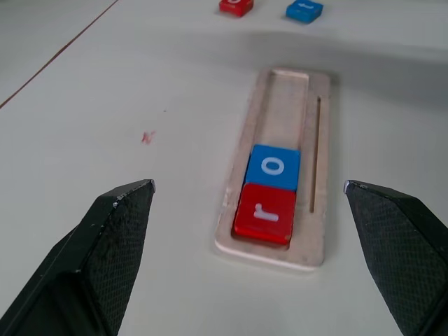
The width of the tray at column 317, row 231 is 6.1 cm.
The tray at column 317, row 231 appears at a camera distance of 15.5 cm.
